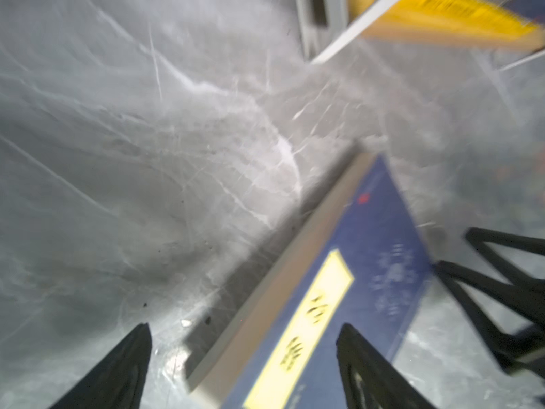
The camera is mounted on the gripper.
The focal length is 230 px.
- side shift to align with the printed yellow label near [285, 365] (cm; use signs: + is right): +2.2
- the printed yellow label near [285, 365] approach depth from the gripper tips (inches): 0.4
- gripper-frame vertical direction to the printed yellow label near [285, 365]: down
